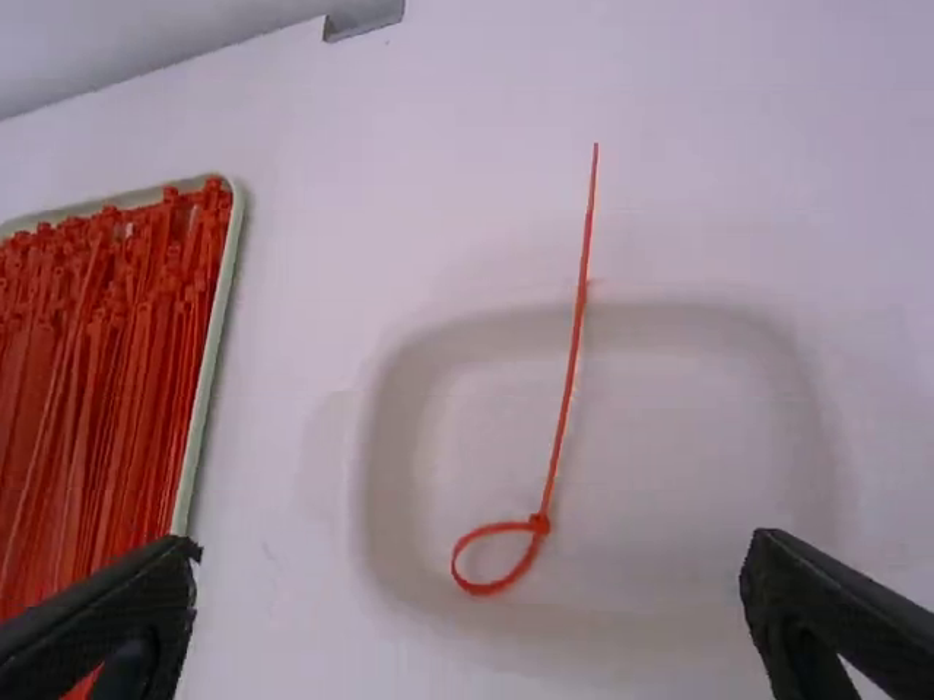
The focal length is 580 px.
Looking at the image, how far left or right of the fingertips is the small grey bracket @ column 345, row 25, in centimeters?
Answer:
left by 9 cm
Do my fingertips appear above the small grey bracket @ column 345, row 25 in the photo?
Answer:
no
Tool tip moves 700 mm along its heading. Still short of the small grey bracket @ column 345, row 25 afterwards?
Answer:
no
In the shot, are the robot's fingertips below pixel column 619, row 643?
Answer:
no
